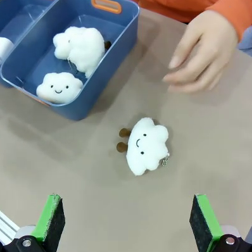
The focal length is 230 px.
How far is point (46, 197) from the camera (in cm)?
43.2
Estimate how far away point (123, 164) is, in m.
0.433
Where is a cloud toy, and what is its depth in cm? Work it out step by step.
Pixel: (146, 145)
Endpoints: (134, 125), (157, 167)
Apparent size = √((157 - 134)² + (167 - 125)²) = 48 px
Physical size ≈ 8.6 cm
Depth = focal length × physical size / apparent size = 230 × 8.6 / 48 = 41.2 cm
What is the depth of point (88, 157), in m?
0.444
